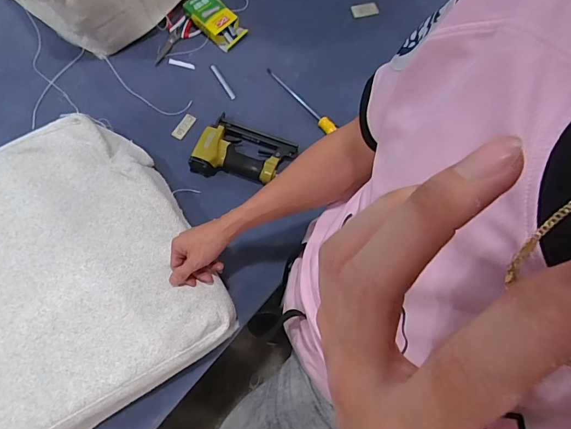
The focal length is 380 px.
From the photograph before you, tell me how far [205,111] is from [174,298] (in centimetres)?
41.6

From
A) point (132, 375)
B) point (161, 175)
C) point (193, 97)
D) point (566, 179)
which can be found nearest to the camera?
point (566, 179)

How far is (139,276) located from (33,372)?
210 millimetres

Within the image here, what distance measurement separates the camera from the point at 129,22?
31.34 inches

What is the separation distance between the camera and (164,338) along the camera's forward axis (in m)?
0.572

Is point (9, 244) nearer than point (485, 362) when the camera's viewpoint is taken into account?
No

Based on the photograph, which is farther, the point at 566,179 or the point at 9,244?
the point at 9,244

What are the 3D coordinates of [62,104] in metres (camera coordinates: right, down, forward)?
(-0.498, -0.244, 0.780)

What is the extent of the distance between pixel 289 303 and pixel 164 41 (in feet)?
2.185

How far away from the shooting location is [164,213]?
25.37 inches

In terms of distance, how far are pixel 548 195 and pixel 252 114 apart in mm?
673

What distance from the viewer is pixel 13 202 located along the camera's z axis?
0.614 metres

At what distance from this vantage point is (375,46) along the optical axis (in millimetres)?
890

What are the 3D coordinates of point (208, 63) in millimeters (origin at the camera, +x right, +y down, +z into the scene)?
(-179, -345, 842)

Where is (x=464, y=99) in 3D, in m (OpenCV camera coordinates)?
(0.103, -0.067, 0.236)

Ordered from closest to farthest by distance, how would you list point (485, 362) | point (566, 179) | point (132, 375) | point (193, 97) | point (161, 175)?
point (485, 362) → point (566, 179) → point (132, 375) → point (161, 175) → point (193, 97)

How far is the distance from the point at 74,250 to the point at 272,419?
0.433 meters

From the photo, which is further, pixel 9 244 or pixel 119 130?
pixel 119 130

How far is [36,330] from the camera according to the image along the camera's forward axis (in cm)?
55.3

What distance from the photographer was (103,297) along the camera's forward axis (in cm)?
58.4

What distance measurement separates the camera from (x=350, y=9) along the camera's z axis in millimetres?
933

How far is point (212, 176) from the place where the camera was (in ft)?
2.497

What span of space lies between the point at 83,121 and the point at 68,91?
0.177 metres
